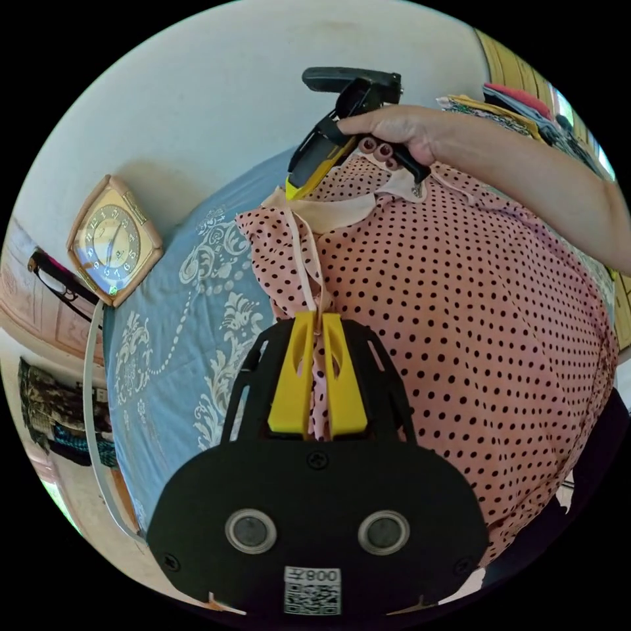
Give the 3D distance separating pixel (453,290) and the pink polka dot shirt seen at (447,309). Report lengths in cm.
Approximately 3.0 centimeters.

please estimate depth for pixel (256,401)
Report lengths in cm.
About 6.9 centimeters.

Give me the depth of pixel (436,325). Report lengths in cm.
16.9 centimeters, roughly.

